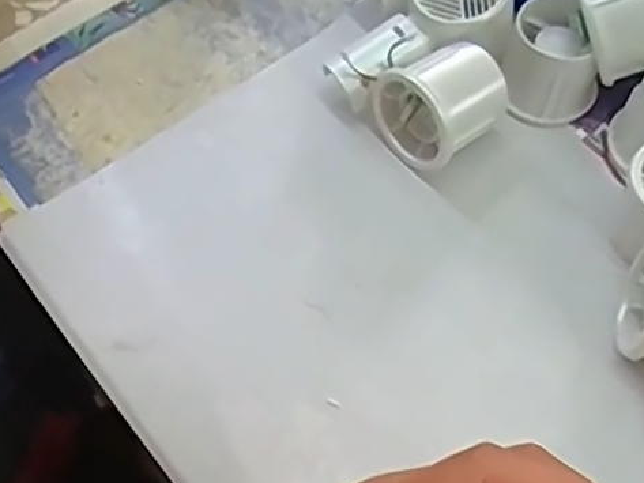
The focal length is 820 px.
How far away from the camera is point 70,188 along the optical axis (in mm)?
463

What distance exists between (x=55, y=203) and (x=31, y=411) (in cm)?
51.2

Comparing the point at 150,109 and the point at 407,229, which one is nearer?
the point at 407,229

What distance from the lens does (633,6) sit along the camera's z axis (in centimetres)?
42.9

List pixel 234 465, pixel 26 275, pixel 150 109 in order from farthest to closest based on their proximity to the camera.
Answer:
pixel 150 109 > pixel 26 275 > pixel 234 465

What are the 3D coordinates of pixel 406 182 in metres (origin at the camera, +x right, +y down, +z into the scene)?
(0.046, -0.032, 0.454)

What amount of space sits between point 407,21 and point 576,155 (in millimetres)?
120

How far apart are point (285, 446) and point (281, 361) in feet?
0.144

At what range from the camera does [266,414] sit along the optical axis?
39.0 centimetres

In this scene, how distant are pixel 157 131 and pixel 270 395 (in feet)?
0.592

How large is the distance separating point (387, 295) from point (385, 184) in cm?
6.8

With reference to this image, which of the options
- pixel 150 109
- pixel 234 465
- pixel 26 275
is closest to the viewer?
pixel 234 465

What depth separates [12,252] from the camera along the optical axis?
44.3cm

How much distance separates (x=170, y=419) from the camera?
38.8 centimetres

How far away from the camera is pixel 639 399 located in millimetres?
386

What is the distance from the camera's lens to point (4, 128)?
48.3 cm

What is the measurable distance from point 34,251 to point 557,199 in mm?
284

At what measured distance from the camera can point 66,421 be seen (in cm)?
93.2

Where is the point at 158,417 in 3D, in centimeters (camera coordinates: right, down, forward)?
(-7.8, 8.4, 38.9)

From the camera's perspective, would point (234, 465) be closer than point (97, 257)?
Yes

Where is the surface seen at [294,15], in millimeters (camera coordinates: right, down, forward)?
(-18, -146, 530)

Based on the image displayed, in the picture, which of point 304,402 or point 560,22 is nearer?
point 304,402

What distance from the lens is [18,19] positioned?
0.527 metres
